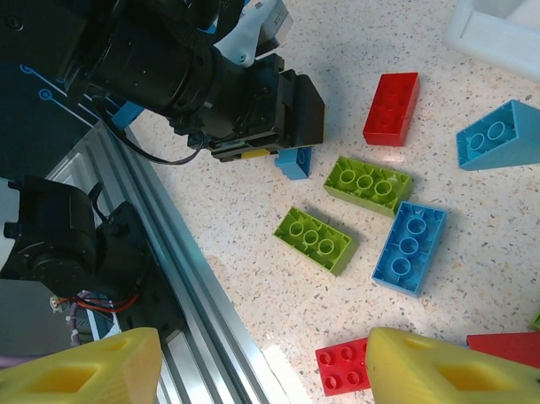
I need to center on the long blue brick @ (417,230). Shift left or right?
=> right
I need to center on the small green brick @ (375,188). Shift left or right?
=> right
How far does the camera sit from the small green brick @ (375,188)? Give it in centimeters.
=> 27.7 cm
How far ahead of your fingertips is the long blue brick @ (417,230), counting only the way the gripper faces? Give it in centimeters.
=> 15.6 cm
